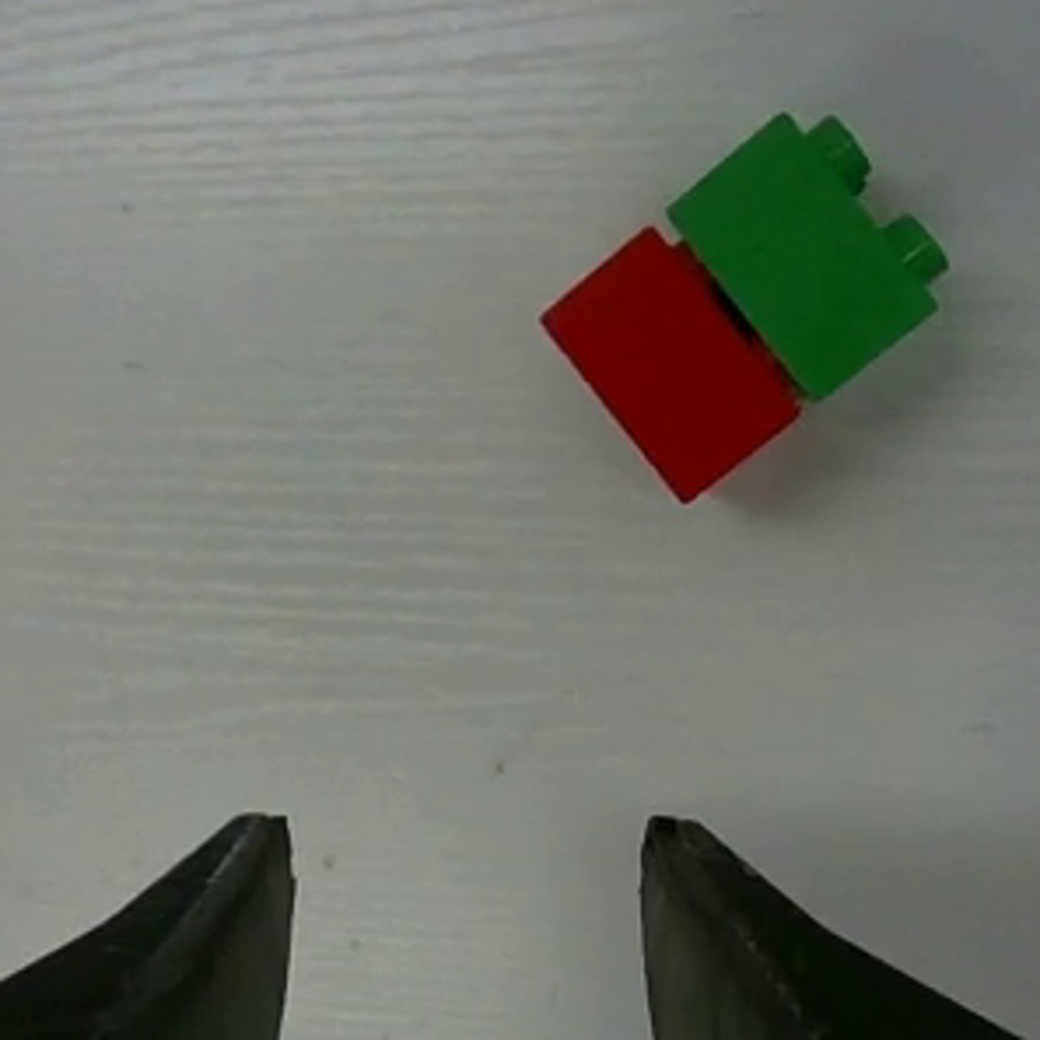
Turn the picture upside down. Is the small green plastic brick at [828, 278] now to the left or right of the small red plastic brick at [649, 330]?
Left
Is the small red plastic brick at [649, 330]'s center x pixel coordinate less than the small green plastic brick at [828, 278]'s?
Yes
